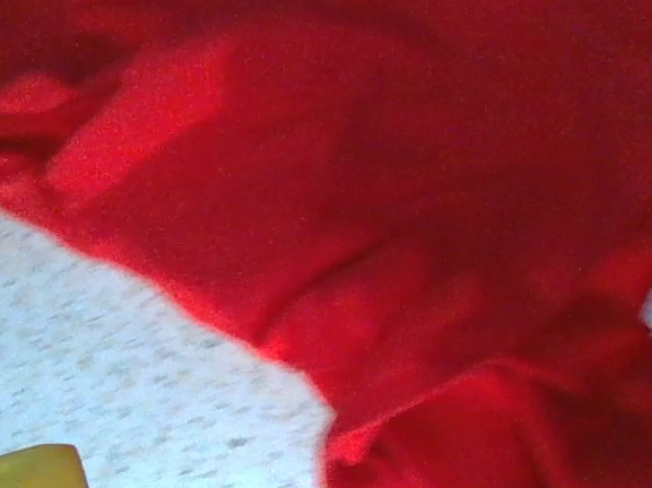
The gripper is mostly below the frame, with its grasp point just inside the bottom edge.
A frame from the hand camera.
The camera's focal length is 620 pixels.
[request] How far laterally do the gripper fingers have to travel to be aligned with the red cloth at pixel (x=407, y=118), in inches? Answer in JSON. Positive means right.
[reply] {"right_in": 0.5}
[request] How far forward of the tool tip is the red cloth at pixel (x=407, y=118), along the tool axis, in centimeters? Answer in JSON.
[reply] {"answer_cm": 13.4}
